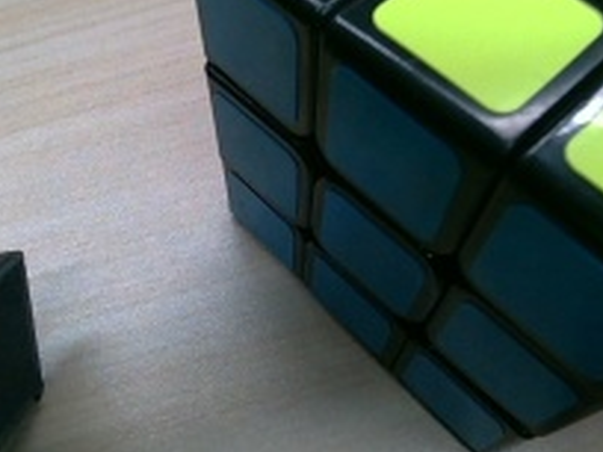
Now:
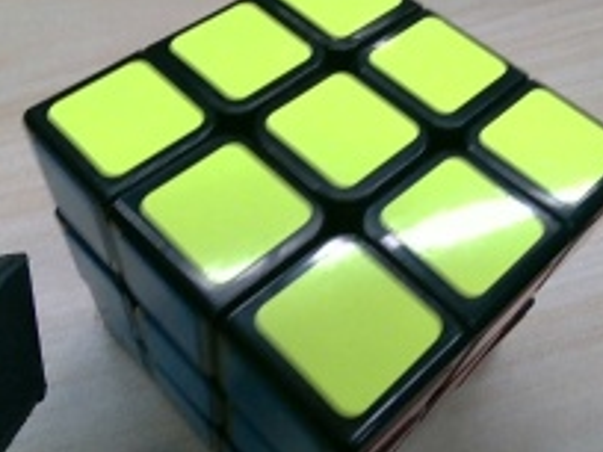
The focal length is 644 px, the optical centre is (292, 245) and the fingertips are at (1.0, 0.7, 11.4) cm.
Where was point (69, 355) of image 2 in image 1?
[197, 256]
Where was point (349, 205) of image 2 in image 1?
out of view
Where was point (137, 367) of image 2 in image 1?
[280, 265]
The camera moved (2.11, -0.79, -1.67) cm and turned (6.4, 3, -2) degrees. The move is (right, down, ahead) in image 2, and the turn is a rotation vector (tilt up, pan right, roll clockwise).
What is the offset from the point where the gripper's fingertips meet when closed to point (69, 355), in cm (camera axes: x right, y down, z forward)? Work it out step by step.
In image 1: (197, 256)
Lens distortion: small
With the camera's turn undone = (197, 256) rotated by (-6.4, -3, 2) degrees = (160, 325)
Parallax in x = 160 - 69 = 91 px
Pixels from centre = 160 - 292 = -132 px
Depth = (focal length * move right - pixels from centre * move ahead) / parallax = (644 * 2.11 - (-132) * (-1.67)) / 91 = (1358.84 - 220.44) / 91 = 1138.4 / 91 = 12.5 cm
Right of the camera = (x - centre x) * depth / focal length = (69 - 292) * 12.5 / 644 = -4.3 cm
Down from the camera = (y - centre y) * depth / focal length = (355 - 245) * 12.5 / 644 = 2.1 cm
From the fingertips = (right, down, depth) - fingertips = (-4.3, 2.1, 12.5) - (1.0, 0.7, 11.4) = (-5.3, 1.4, 1.1) cm
Would the fingertips close on that exact spot? no
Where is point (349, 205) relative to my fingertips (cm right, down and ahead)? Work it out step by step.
In image 1: out of view, so can't triangulate
Depth ≈ 7.2 cm
Right of the camera = (x - centre x) * depth / focal length = (349 - 292) * 7.2 / 644 = 0.6 cm
Down from the camera = (y - centre y) * depth / focal length = (205 - 245) * 7.2 / 644 = -0.4 cm
From the fingertips = (right, down, depth) - fingertips = (0.6, -0.4, 7.2) - (1.0, 0.7, 11.4) = (-0.4, -1.1, -4.2) cm
Would the fingertips close on that exact spot? no
